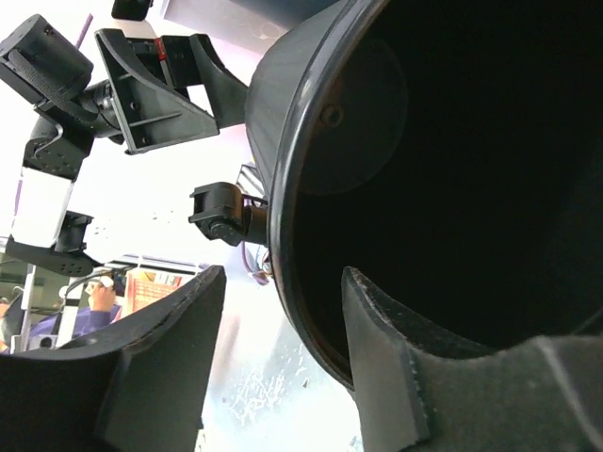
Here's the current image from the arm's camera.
The estimated depth of the spot at pixel column 446, row 423 from the camera is 2 inches.
A string stretched from the spot at pixel column 513, row 274 to the spot at pixel column 282, row 379 would measure 17 inches.
The camera depth at the spot at pixel column 282, row 379 is 21 inches.
Seen from the camera, the spot at pixel column 359, row 379 lies at a depth of 4 inches.
The spot at pixel column 513, row 274 lies at roughly 7 inches from the camera.
The spot at pixel column 72, row 269 has a depth from the camera of 24 inches.
The distance from the camera to the spot at pixel column 54, row 109 exceeds that to the spot at pixel column 337, row 144 by 7 inches.
